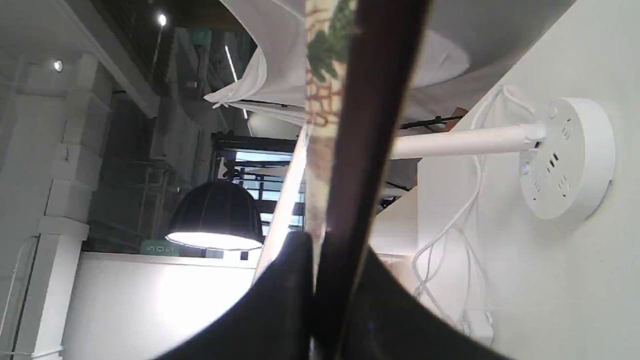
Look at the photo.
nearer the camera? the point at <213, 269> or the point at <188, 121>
That would be the point at <213, 269>.
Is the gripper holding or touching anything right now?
It seems to have a thin dark-edged item with a patterned side up close, but the contact point is too blurry to confirm.
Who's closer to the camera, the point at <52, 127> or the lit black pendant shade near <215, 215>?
That's the lit black pendant shade near <215, 215>.
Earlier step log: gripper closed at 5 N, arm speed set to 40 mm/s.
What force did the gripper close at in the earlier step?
5 N
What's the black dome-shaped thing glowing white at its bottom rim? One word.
Lamp
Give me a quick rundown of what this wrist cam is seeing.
The view looks rotated, with a pale surface along the right side and a round white device with slots and a loose cable near it. A dark, blurry edge with a patterned strip beside it runs down the middle, very close to the camera. Behind that is an indoor space with white walls, lights and draped pale fabric.
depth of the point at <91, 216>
I'd say 4.30 metres.
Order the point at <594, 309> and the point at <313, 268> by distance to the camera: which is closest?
That's the point at <313, 268>.
